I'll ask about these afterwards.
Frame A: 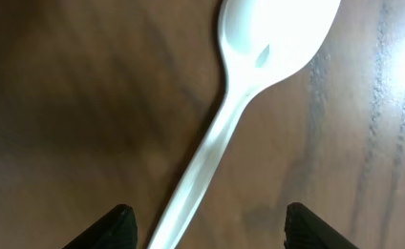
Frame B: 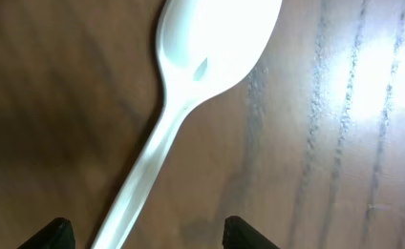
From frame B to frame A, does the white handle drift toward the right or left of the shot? right
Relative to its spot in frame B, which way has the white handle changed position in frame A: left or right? right
